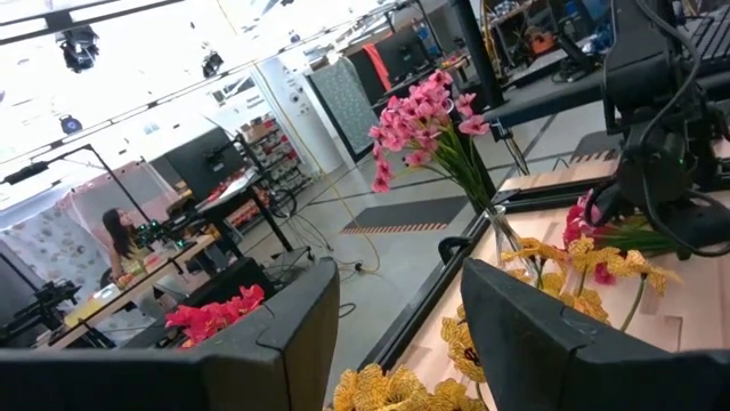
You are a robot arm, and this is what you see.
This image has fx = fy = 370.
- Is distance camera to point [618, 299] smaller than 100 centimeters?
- Yes
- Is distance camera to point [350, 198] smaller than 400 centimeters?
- No
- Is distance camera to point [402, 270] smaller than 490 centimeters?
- Yes
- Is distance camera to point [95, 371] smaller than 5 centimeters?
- Yes
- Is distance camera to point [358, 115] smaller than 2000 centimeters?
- Yes
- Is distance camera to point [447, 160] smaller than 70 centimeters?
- Yes
